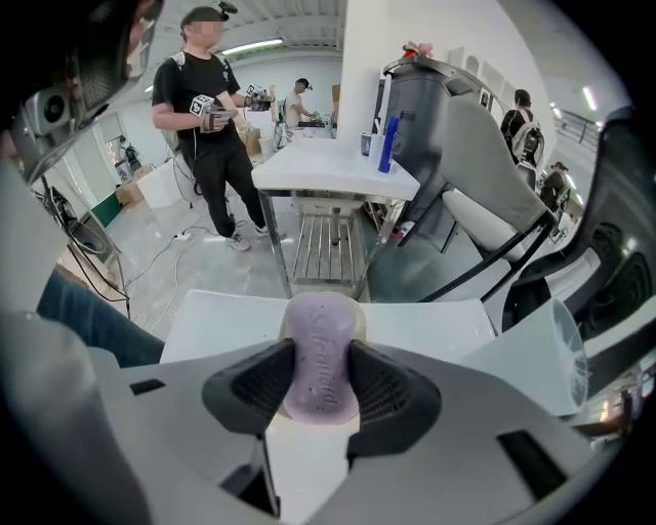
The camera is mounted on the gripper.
nearer the camera, the point at (x=343, y=389) or the point at (x=189, y=246) ... the point at (x=343, y=389)
which farther the point at (x=360, y=194) or the point at (x=278, y=291) ... the point at (x=278, y=291)
the point at (x=340, y=340) distance to camera ... 9.4 cm
the point at (x=267, y=256) farther than the point at (x=215, y=321) by ... 107.0 cm
measured distance the point at (x=343, y=389) to the point at (x=189, y=246) ... 180.5 cm
